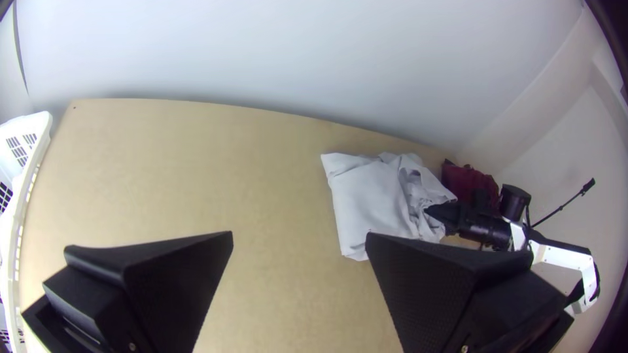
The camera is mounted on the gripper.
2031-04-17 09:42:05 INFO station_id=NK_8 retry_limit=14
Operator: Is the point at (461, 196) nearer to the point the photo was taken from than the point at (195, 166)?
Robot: No
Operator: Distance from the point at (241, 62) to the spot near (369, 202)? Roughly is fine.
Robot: ~15 inches
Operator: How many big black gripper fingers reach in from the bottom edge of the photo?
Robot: There are two big black gripper fingers.
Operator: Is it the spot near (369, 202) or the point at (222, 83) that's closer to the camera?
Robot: The spot near (369, 202)
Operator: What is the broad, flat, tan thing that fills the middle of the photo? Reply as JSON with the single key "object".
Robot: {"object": "tabletop"}
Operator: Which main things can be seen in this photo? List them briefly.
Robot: white cloth, dark red cloth, tabletop, robot arm, white slotted plastic container, black gripper fingers, wall
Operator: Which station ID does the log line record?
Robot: NK_8
